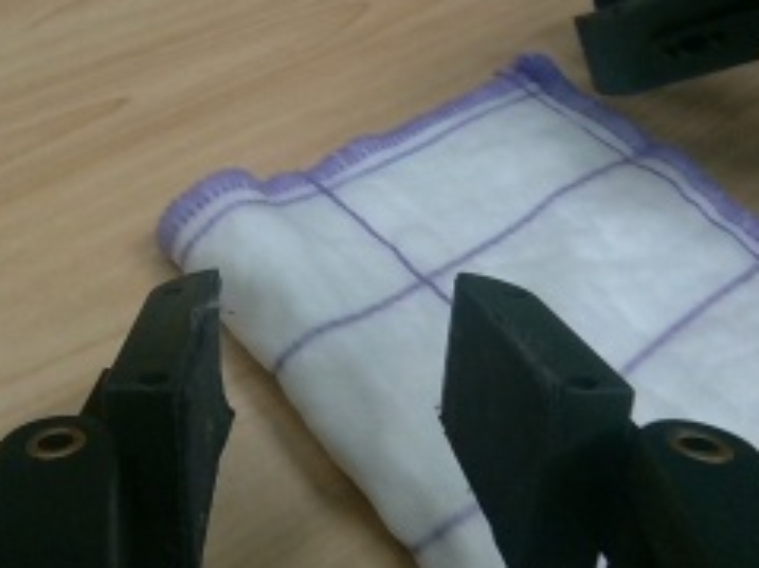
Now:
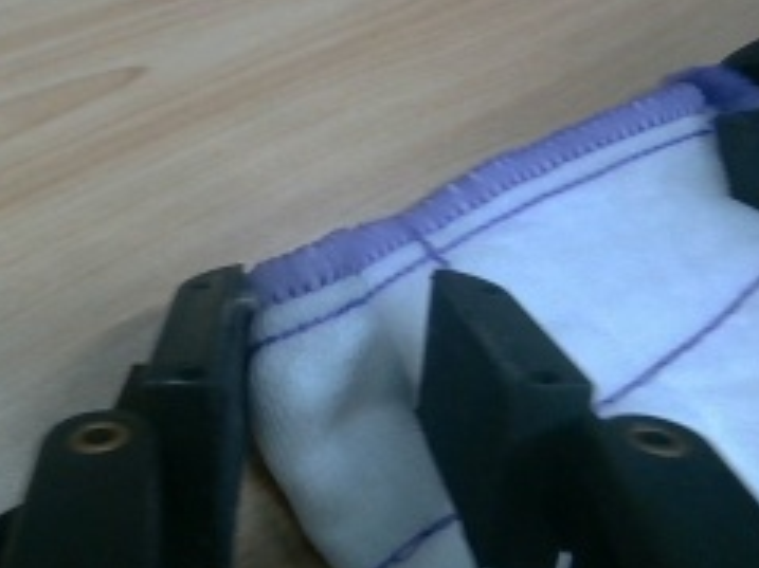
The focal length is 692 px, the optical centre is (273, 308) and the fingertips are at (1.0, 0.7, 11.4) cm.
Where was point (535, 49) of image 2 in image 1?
[408, 70]
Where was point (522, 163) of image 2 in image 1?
[386, 137]
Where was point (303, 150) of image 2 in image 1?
[239, 144]
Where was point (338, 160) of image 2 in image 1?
[262, 148]
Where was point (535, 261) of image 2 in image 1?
[392, 193]
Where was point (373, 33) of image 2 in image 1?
[290, 66]
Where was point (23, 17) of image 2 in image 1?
[43, 70]
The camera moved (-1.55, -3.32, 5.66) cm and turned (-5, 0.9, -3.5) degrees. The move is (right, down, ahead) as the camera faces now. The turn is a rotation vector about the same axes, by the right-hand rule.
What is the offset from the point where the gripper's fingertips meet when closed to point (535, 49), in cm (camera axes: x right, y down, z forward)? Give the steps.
In image 1: (408, 70)
Lens distortion: small
Corrected for the turn = (408, 70) rotated by (5, -0.9, 3.5) degrees = (418, 10)
Disparity in x = 418 − 535 = -117 px
Pixels from centre = 418 − 273 = 145 px
Depth = (focal length × move right − pixels from centre × move ahead) / disparity = (692 × (-1.55) − 145 × 5.66) / (-117) = (-1072.6 − 820.7) / (-117) = -1893.3 / (-117) = 16.2 cm
Right of the camera = (x − centre x) × depth / focal length = (535 − 273) × 16.2 / 692 = 6.1 cm
Down from the camera = (y − centre y) × depth / focal length = (49 − 308) × 16.2 / 692 = -6.1 cm
From the fingertips = (right, down, depth) − fingertips = (6.1, -6.1, 16.2) − (1.0, 0.7, 11.4) = (5.1, -6.8, 4.8) cm
Between the fingers? no
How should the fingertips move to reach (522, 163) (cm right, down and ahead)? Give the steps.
In image 1: (386, 137)
Lens distortion: small
Corrected for the turn = (386, 137) rotated by (5, -0.9, 3.5) degrees = (390, 79)
Disparity in x = 390 − 522 = -132 px
Pixels from centre = 390 − 273 = 117 px
Depth = (focal length × move right − pixels from centre × move ahead) / disparity = (692 × (-1.55) − 117 × 5.66) / (-132) = (-1072.6 − 662.22) / (-132) = -1734.82 / (-132) = 13.1 cm
Right of the camera = (x − centre x) × depth / focal length = (522 − 273) × 13.1 / 692 = 4.7 cm
Down from the camera = (y − centre y) × depth / focal length = (163 − 308) × 13.1 / 692 = -2.7 cm
From the fingertips = (right, down, depth) − fingertips = (4.7, -2.7, 13.1) − (1.0, 0.7, 11.4) = (3.7, -3.4, 1.7) cm
Between the fingers? no
